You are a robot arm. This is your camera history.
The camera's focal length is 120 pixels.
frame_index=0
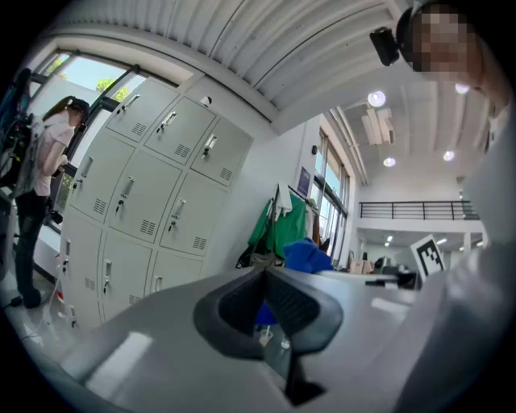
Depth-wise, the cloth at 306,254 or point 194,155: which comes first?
The cloth at 306,254.
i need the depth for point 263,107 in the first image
141.3 centimeters.
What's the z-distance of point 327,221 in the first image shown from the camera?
333.3 centimeters.
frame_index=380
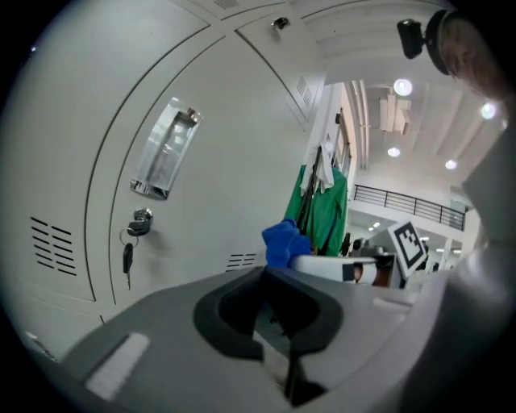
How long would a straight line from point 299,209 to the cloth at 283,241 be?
76.9 centimeters.
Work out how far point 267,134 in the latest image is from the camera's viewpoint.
19.3 centimeters.
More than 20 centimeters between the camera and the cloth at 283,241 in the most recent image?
No.
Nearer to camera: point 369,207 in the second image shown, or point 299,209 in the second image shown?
Point 299,209 in the second image shown.
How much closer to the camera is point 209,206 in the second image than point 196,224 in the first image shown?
48.4 centimeters.
